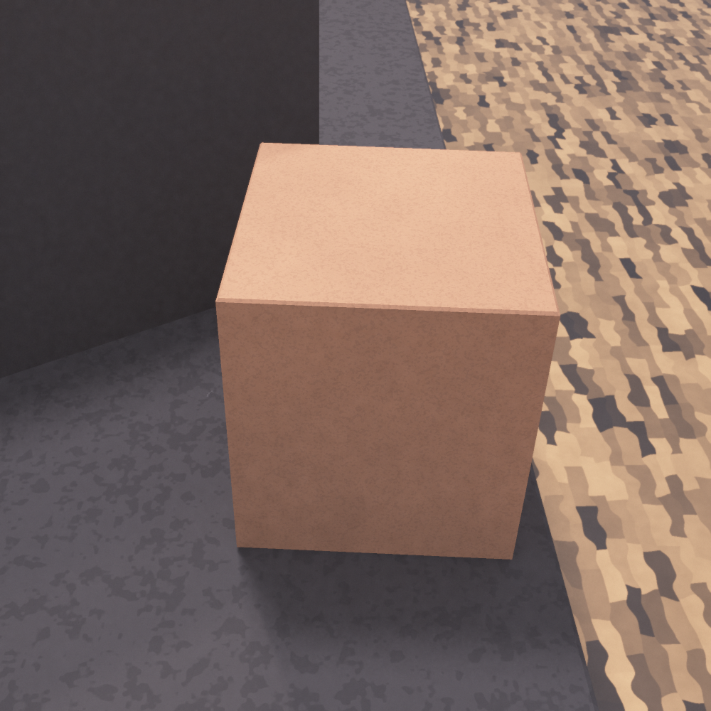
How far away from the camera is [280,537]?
295 millimetres

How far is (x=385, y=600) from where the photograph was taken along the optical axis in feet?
0.934

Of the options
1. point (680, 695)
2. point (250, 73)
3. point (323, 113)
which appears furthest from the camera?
point (680, 695)

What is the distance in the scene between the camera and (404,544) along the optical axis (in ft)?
0.969

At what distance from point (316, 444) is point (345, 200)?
7.6 cm

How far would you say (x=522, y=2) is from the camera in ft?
12.594

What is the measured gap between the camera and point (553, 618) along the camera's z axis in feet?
0.922

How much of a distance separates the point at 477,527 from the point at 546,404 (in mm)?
1536

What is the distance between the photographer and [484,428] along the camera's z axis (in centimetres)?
26.3

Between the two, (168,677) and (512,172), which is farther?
(512,172)

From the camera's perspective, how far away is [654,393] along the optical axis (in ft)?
5.979

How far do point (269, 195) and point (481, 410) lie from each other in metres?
0.095

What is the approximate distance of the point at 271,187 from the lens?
0.289 m

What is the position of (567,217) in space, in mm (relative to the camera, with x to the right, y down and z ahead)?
(554, -361, 2381)

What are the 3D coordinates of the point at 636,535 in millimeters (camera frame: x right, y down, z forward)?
(473, 303, 1527)

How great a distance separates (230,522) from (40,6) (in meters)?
0.183

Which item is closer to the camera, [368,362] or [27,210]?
[368,362]
